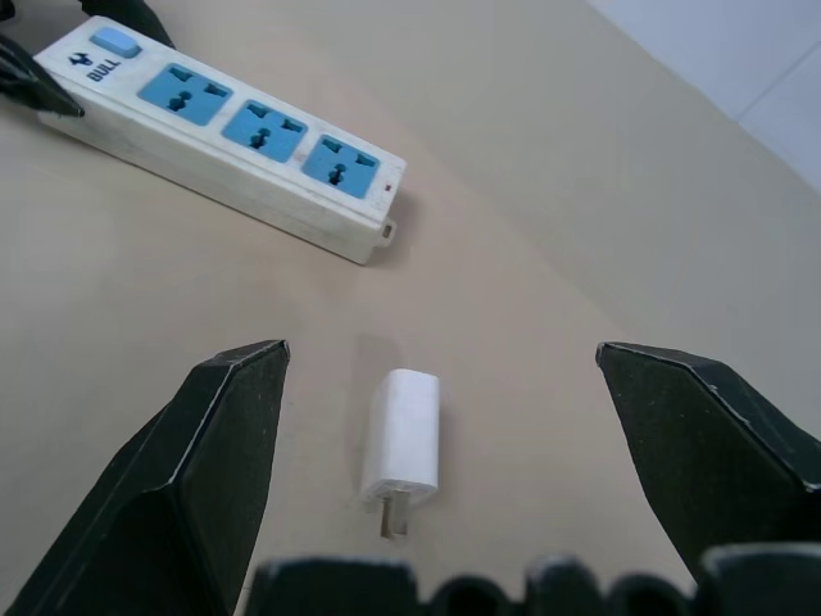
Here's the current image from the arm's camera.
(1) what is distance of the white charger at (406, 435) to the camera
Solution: About 19.8 cm from the camera.
